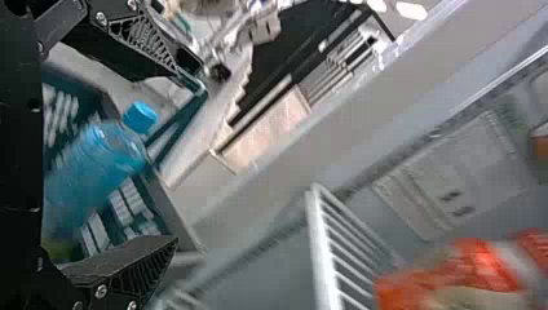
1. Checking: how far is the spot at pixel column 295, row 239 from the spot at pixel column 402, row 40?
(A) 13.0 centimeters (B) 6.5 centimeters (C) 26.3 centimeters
(C) 26.3 centimeters
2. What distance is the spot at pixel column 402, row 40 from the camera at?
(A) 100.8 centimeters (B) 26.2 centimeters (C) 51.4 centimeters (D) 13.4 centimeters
(B) 26.2 centimeters
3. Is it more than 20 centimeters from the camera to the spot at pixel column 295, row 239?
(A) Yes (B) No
(A) Yes
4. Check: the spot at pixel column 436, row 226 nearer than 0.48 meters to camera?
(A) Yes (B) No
(A) Yes
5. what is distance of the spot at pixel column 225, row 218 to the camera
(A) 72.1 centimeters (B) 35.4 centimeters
(B) 35.4 centimeters
